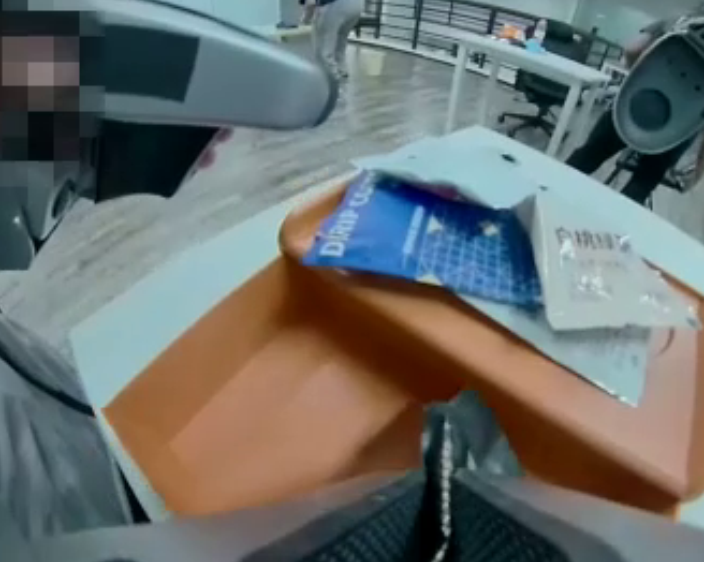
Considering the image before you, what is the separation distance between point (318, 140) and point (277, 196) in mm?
714

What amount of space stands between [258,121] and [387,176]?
0.325ft

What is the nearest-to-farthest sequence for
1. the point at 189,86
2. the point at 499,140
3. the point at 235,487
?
the point at 189,86 → the point at 235,487 → the point at 499,140

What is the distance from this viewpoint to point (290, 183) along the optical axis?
1848 mm

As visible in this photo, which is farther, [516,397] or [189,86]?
[516,397]

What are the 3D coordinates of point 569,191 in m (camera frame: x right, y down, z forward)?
(0.277, -0.125, 0.356)

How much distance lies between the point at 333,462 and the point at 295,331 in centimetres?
8.6

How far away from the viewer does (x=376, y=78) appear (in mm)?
3395

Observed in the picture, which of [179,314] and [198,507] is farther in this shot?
[179,314]

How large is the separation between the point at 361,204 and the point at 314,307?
0.08 meters

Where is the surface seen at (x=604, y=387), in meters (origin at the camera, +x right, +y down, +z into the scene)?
(0.104, 0.045, 0.104)

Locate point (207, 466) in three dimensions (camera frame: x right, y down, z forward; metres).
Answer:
(-0.082, 0.095, 0.159)

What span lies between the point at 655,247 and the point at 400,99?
3.08 m

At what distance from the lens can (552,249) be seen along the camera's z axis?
120 mm

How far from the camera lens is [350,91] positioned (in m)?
3.04

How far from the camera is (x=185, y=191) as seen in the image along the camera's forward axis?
1859mm

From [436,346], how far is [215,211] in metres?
1.78

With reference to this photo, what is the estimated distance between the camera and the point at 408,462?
15.1 centimetres

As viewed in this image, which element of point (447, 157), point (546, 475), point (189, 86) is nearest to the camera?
point (189, 86)

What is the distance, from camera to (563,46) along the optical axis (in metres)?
2.04

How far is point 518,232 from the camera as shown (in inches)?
6.16

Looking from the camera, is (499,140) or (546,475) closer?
(546,475)

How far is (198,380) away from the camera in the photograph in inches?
6.75
